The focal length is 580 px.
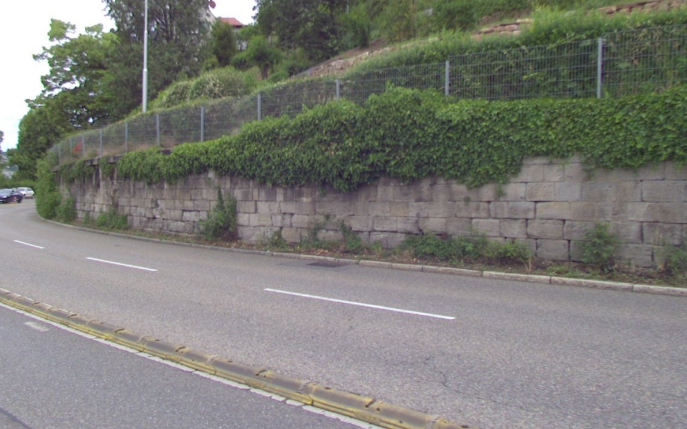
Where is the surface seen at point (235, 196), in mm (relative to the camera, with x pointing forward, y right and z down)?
(14533, -2791, -434)

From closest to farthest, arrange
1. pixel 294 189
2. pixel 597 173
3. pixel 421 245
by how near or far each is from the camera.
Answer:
pixel 597 173
pixel 421 245
pixel 294 189

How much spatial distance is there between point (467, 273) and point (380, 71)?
14.7 feet

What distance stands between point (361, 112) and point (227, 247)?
5254 mm

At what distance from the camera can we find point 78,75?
4197 centimetres

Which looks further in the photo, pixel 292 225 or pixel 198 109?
pixel 198 109

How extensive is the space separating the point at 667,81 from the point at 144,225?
14.4 m

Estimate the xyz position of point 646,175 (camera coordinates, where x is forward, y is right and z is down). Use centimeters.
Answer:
(902, 442, -57)

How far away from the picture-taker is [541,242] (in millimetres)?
9891

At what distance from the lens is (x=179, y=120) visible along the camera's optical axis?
17.1 meters

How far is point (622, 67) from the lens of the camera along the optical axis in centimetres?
956

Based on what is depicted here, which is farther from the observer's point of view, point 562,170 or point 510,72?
point 510,72

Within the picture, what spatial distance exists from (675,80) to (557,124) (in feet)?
5.48

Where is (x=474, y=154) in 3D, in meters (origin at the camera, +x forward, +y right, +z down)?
(10.36, 2.26, -1.02)

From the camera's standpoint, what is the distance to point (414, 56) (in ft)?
37.8

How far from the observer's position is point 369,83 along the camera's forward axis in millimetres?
12297

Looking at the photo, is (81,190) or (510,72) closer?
(510,72)

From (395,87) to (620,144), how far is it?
414 cm

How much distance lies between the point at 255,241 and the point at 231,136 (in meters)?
3.04

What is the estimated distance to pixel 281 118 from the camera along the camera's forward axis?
13.9 m

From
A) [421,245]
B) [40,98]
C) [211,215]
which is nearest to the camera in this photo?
[421,245]

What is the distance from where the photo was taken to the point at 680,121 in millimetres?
8620

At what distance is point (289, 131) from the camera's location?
12.8 metres
